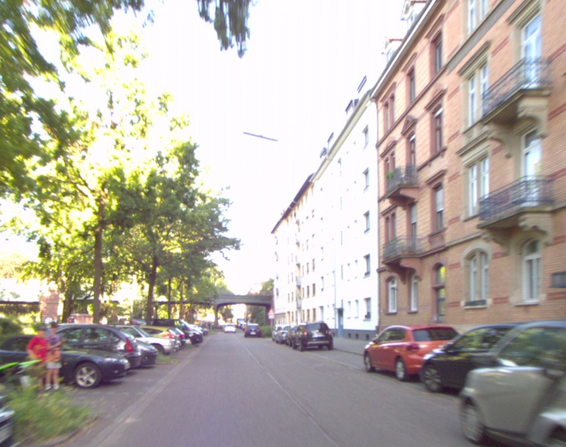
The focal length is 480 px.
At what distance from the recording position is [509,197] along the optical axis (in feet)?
60.4

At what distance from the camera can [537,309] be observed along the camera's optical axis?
636 inches

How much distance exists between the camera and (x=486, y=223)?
17936 millimetres

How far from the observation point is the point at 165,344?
19.5m

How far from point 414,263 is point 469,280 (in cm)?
454

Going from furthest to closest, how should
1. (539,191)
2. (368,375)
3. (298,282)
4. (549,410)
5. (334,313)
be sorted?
1. (298,282)
2. (334,313)
3. (539,191)
4. (368,375)
5. (549,410)

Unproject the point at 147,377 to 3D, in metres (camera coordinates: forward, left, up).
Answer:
(13.55, 4.18, -4.67)

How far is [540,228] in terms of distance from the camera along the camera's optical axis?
52.0ft

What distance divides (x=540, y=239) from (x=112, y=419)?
47.4 ft

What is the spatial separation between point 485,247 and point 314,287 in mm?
34871

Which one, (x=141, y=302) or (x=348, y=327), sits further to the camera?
(x=141, y=302)

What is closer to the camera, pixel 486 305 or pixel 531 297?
pixel 531 297

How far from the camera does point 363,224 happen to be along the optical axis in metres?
35.5

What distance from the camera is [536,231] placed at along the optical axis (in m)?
16.0

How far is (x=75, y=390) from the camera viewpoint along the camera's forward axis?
10402 millimetres

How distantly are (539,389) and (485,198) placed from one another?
47.7ft

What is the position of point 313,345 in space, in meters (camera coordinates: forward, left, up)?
(25.85, -1.57, -6.76)

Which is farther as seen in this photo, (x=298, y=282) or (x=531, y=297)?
(x=298, y=282)

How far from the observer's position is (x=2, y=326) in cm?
2098

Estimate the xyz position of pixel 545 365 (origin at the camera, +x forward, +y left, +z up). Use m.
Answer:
(4.69, -2.44, -1.37)

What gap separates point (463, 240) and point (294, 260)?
1785 inches

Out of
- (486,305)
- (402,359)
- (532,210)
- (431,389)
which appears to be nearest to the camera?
(431,389)

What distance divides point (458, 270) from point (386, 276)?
357 inches
